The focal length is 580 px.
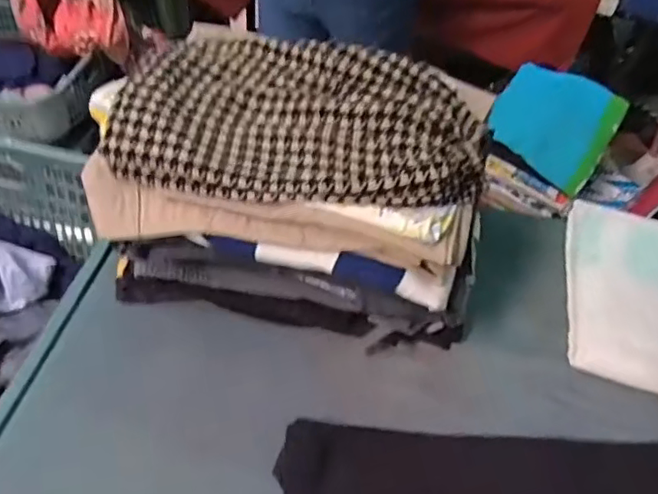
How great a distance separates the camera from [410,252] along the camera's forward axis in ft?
1.472

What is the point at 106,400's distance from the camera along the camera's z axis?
0.612 m

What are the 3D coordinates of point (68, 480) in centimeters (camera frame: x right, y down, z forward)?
(-24.6, 22.0, 54.9)

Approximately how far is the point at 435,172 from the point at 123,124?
9.85 inches

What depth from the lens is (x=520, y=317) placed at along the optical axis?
644mm

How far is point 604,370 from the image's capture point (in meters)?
0.587

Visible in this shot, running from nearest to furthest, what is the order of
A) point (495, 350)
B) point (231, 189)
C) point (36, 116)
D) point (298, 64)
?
point (231, 189), point (298, 64), point (495, 350), point (36, 116)

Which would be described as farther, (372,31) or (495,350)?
(372,31)

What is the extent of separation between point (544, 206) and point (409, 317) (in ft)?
2.438

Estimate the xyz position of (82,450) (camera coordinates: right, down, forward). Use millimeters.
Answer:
(-242, 200, 571)

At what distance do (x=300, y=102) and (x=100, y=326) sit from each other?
12.88 inches

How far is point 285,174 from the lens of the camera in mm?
450

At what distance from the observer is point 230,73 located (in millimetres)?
537

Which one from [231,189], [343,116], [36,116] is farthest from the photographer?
[36,116]

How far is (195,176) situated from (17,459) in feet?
0.991

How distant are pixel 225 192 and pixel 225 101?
0.110m

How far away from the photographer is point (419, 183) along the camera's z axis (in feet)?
1.452

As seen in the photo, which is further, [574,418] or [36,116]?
[36,116]

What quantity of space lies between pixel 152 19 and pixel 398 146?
136.9 centimetres

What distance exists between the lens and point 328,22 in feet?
3.901

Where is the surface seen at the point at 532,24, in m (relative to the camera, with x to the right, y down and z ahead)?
(0.527, -0.576, 1.504)

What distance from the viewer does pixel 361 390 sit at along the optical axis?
55.2 centimetres
